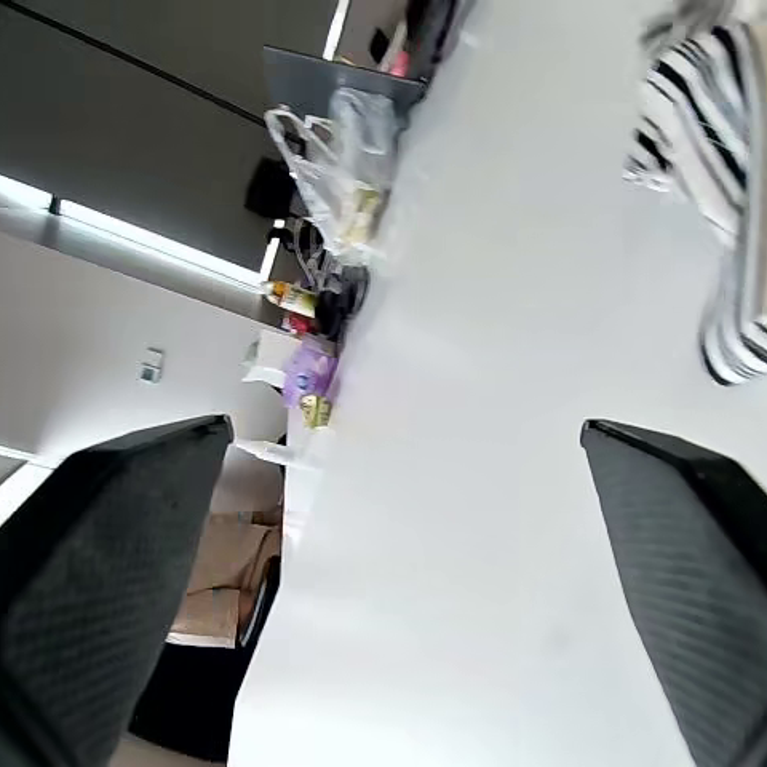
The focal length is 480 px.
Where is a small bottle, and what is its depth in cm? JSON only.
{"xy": [294, 299], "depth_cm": 109.2}
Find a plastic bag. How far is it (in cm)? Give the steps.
Location: (344, 174)
Opposite edges: (300, 194), (393, 151)
Span in pixels = √((393 − 300)² + (194 − 151)²) = 102 px
Real span ≈ 18.1 cm
Depth = focal length × real span ÷ span in pixels = 480 × 18.1 ÷ 102 = 85.2 cm
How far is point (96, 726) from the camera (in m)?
0.059
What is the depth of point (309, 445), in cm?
78.4
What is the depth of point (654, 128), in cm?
19.0
